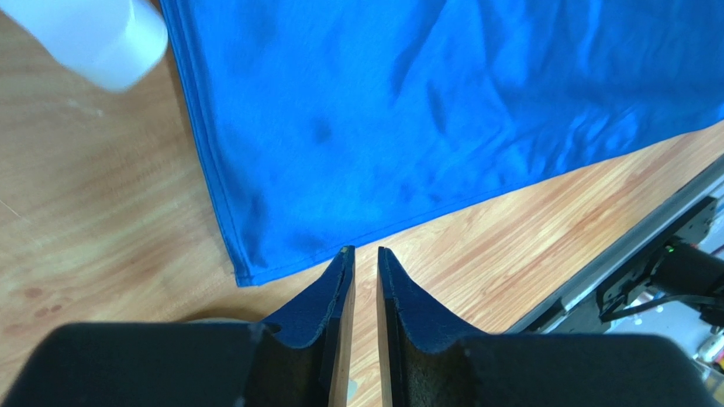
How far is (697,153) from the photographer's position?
39.4 cm

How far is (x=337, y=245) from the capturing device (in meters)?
0.223

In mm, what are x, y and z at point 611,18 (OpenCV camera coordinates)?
(167, -124, 251)

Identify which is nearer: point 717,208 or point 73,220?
point 73,220

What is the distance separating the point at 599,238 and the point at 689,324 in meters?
0.492

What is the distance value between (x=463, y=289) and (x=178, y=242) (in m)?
0.214

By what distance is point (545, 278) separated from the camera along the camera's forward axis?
1.172ft

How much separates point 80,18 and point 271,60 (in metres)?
0.071

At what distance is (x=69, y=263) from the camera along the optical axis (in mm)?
161

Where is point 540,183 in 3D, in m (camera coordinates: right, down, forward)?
(0.138, -0.015, 0.290)

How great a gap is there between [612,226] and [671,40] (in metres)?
0.172

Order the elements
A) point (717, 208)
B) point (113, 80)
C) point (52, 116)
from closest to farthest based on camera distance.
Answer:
point (113, 80) < point (52, 116) < point (717, 208)

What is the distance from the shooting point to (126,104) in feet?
0.483

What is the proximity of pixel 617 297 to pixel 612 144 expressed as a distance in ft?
0.713

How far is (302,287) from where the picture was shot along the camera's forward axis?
0.225 m

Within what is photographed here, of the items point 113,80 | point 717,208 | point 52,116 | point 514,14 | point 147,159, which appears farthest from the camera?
point 717,208

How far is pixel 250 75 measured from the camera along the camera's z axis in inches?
6.42

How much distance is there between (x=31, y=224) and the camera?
0.149 meters

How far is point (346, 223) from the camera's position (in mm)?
219

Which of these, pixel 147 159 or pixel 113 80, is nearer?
pixel 113 80

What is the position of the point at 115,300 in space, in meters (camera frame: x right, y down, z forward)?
(-0.115, 0.045, 0.177)

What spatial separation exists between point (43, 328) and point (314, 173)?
139 mm

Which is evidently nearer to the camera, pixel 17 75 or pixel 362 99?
pixel 17 75
